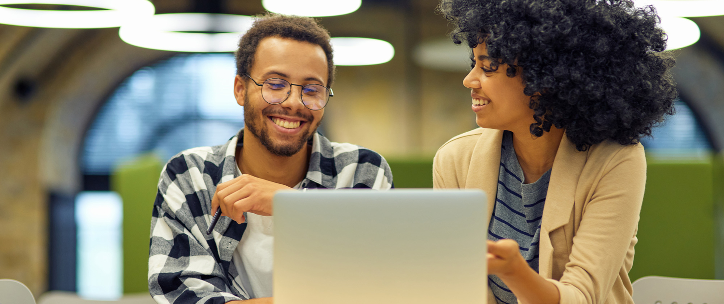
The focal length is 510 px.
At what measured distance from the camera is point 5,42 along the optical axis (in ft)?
15.1

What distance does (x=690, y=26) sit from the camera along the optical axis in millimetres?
3398

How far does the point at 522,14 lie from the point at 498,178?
40 cm

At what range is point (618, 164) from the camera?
3.55 feet

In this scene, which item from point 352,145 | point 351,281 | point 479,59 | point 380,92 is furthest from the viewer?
point 380,92

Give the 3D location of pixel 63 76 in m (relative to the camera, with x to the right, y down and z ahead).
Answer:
(-3.27, -0.83, 5.61)

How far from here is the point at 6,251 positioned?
5176 mm

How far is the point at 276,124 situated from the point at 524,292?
854 millimetres

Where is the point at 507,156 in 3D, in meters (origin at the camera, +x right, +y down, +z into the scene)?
(0.37, 0.01, 1.31)

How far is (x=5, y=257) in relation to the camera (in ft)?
17.0

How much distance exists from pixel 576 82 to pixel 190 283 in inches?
38.3

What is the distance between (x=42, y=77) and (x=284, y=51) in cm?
521

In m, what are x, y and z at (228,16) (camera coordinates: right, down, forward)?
(-1.26, -1.28, 4.80)

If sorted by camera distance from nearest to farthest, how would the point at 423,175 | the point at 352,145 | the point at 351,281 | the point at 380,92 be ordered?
the point at 351,281 → the point at 352,145 → the point at 423,175 → the point at 380,92

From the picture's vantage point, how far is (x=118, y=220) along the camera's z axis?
5711 mm

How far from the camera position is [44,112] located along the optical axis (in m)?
5.46

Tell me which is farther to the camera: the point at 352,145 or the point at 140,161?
the point at 140,161

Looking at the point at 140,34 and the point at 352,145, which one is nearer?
the point at 352,145

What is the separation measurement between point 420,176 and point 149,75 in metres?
4.78

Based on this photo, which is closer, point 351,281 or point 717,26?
point 351,281

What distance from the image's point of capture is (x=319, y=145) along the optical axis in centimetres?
156

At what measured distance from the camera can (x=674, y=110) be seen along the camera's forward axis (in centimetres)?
119

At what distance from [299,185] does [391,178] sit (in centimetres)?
29
